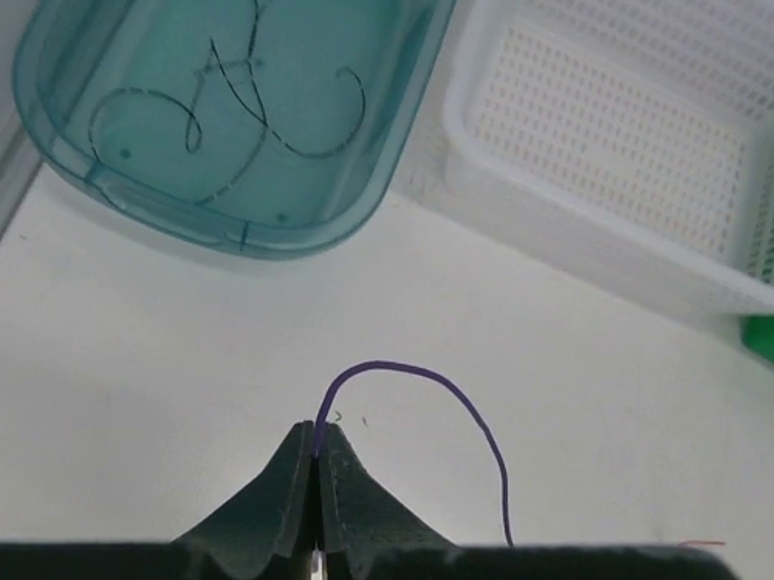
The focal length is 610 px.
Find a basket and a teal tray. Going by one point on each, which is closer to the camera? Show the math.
Basket: pixel (630, 121), depth ≈ 54.4 cm
Teal tray: pixel (237, 115), depth ≈ 47.9 cm
Comparison: 47.9 < 54.4
Closer: teal tray
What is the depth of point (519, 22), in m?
0.54
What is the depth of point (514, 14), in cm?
53.4
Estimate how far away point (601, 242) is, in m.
0.44
